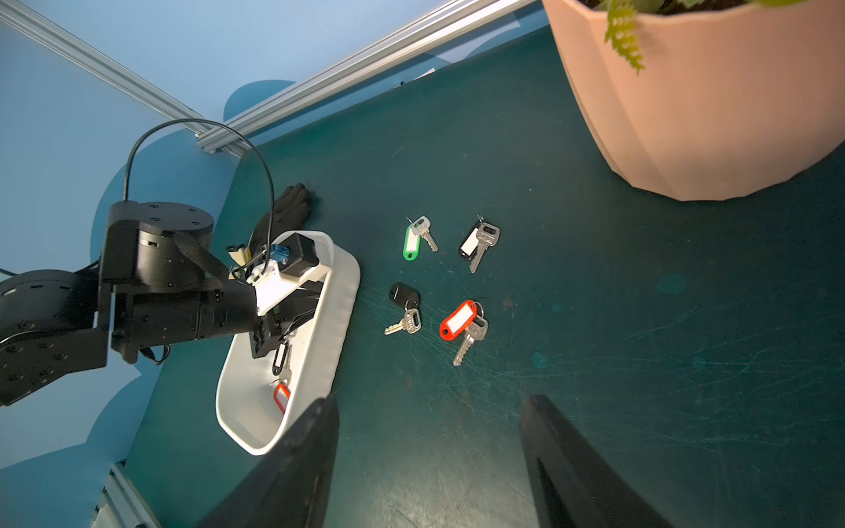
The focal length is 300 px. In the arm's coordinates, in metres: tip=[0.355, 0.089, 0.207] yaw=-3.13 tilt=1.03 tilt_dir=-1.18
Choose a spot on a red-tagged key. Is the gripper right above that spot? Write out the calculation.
Red-tagged key: pixel (456, 323)
Going straight down, the gripper lands at: (552, 416)
Gap right in the picture ≈ -0.081 m
Gap up in the picture ≈ 0.081 m
Picture right, in the arm's axes = (cos(yaw), sin(yaw)) = (cos(-3.13), sin(-3.13)) = (-1.000, -0.012)
Picture up, in the arm's axes = (-sin(yaw), cos(yaw)) = (0.012, -1.000)
Move = gap right × picture right + gap up × picture up = -0.081 × (-1.000, -0.012) + 0.081 × (0.012, -1.000) = (0.082, -0.080) m
Target = tip + move = (0.355, 0.089) + (0.082, -0.080) = (0.437, 0.009) m
Length of the move = √(0.082² + (-0.080)²) = 0.115 m
Lined up (within 0.02 m)? 0.115 ≥ 0.02, so no
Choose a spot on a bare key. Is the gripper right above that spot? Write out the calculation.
Bare key: pixel (488, 232)
Going straight down, the gripper lands at: (552, 416)
Gap right in the picture ≈ -0.036 m
Gap up in the picture ≈ 0.171 m
Picture right, in the arm's axes = (cos(yaw), sin(yaw)) = (cos(-3.13), sin(-3.13)) = (-1.000, -0.012)
Picture up, in the arm's axes = (-sin(yaw), cos(yaw)) = (0.012, -1.000)
Move = gap right × picture right + gap up × picture up = -0.036 × (-1.000, -0.012) + 0.171 × (0.012, -1.000) = (0.038, -0.171) m
Target = tip + move = (0.355, 0.089) + (0.038, -0.171) = (0.393, -0.082) m
Length of the move = √(0.038² + (-0.171)²) = 0.175 m
Lined up (within 0.02 m)? 0.175 ≥ 0.02, so no
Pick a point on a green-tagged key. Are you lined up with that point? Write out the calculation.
Green-tagged key: pixel (412, 239)
Going straight down, the gripper lands at: (552, 416)
Gap right in the picture ≈ -0.138 m
Gap up in the picture ≈ 0.191 m
Picture right, in the arm's axes = (cos(yaw), sin(yaw)) = (cos(-3.13), sin(-3.13)) = (-1.000, -0.012)
Picture up, in the arm's axes = (-sin(yaw), cos(yaw)) = (0.012, -1.000)
Move = gap right × picture right + gap up × picture up = -0.138 × (-1.000, -0.012) + 0.191 × (0.012, -1.000) = (0.140, -0.189) m
Target = tip + move = (0.355, 0.089) + (0.140, -0.189) = (0.495, -0.100) m
Length of the move = √(0.140² + (-0.189)²) = 0.235 m
Lined up (within 0.02 m)? 0.235 ≥ 0.02, so no
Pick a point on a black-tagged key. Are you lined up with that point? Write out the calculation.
Black-tagged key: pixel (403, 295)
Going straight down, the gripper lands at: (552, 416)
Gap right in the picture ≈ -0.151 m
Gap up in the picture ≈ 0.122 m
Picture right, in the arm's axes = (cos(yaw), sin(yaw)) = (cos(-3.13), sin(-3.13)) = (-1.000, -0.012)
Picture up, in the arm's axes = (-sin(yaw), cos(yaw)) = (0.012, -1.000)
Move = gap right × picture right + gap up × picture up = -0.151 × (-1.000, -0.012) + 0.122 × (0.012, -1.000) = (0.152, -0.120) m
Target = tip + move = (0.355, 0.089) + (0.152, -0.120) = (0.507, -0.031) m
Length of the move = √(0.152² + (-0.120)²) = 0.194 m
Lined up (within 0.02 m)? 0.194 ≥ 0.02, so no
